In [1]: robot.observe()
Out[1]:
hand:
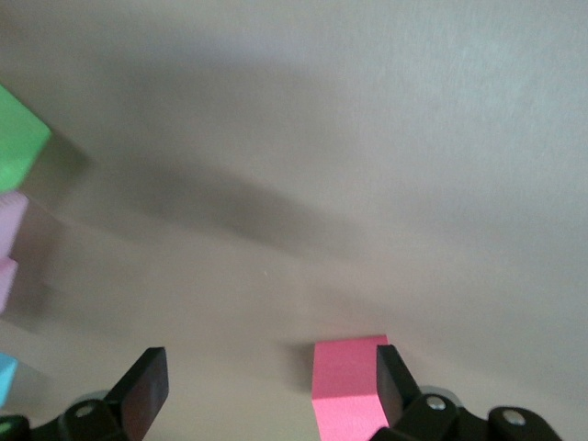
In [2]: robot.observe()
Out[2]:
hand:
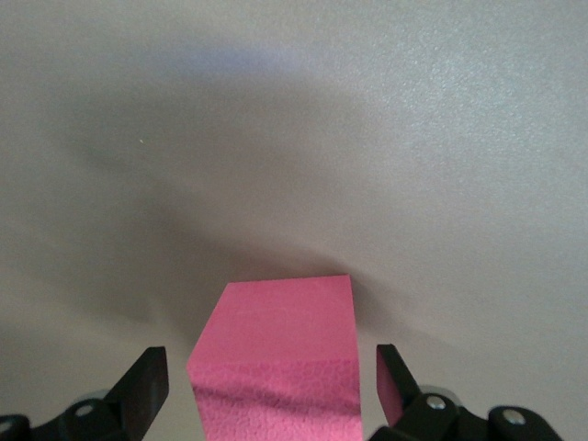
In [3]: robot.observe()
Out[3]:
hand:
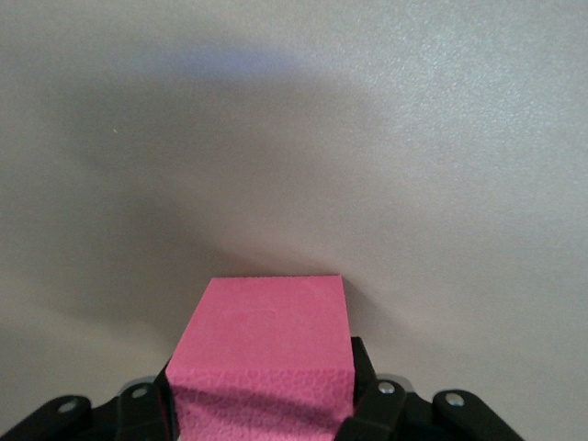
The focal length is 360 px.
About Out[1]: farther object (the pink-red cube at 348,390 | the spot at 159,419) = the spot at 159,419
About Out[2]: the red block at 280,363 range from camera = 11.7 centimeters
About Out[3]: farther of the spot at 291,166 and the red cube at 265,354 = the spot at 291,166
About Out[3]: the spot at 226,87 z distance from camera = 13.7 centimeters
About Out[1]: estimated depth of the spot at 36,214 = 27.4 centimeters
